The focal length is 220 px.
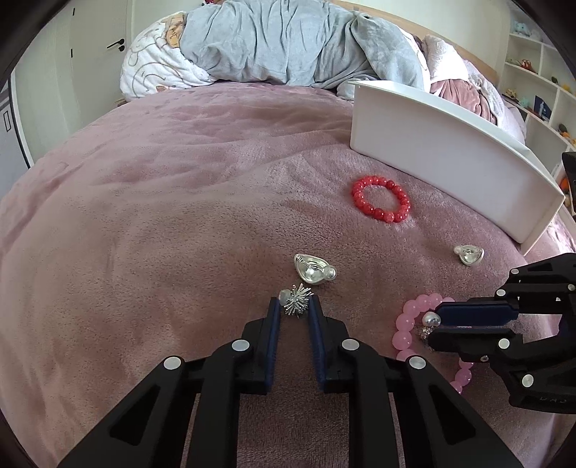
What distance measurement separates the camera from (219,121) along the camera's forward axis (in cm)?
33.4

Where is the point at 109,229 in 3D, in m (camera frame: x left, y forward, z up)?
(0.157, 0.145, 0.017)

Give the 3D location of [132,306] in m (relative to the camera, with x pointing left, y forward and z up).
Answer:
(0.099, 0.109, -0.036)

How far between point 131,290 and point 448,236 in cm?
25.8

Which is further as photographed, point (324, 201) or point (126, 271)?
point (324, 201)

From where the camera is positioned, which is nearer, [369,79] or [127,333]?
[127,333]

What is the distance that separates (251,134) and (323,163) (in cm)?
13.9

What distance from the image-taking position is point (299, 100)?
1.507 feet

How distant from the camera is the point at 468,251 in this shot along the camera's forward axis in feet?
0.472

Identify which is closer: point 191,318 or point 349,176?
point 191,318

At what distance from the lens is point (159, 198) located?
0.581 ft

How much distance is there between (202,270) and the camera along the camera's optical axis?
13.3cm

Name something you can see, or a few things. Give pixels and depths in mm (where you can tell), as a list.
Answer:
- spiky silver earring (297, 304): 121 mm
- grey blanket (288, 47)
- red bead bracelet (381, 203)
- printed pillow (155, 61)
- white tray (450, 158): 187 mm

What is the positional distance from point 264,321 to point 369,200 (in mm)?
154

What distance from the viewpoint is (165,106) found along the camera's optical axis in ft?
1.258

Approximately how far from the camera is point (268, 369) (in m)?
0.072

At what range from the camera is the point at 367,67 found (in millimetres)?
457

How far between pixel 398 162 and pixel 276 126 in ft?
0.666
